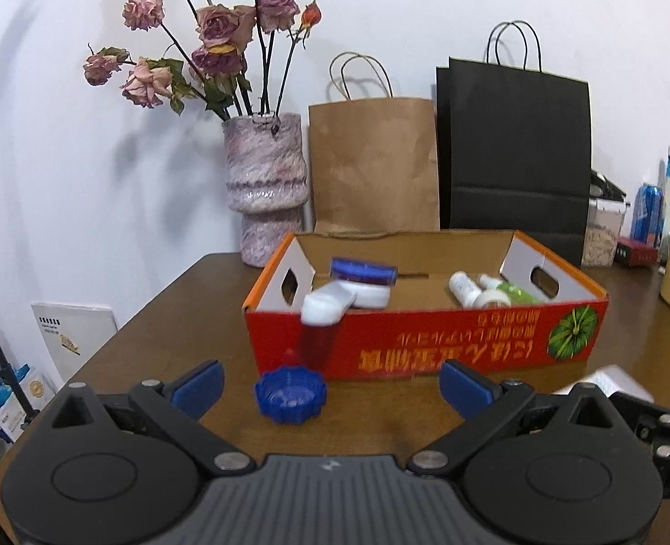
* **the brown paper bag at (373, 166) depth from viewpoint:** 50.4 cm
* **the white bottle at (465, 288) vs the red cardboard box at (425, 339) nearer:** The red cardboard box
* **the surface at (413, 541) to the white-capped red bottle at (323, 320) dist:** 16.4 cm
* **closer to viewer the blue scalloped cap at (290, 395) vs the white-capped red bottle at (323, 320):** The white-capped red bottle
* **the blue-lidded white jar at (363, 277) depth estimate:** 30.4 cm
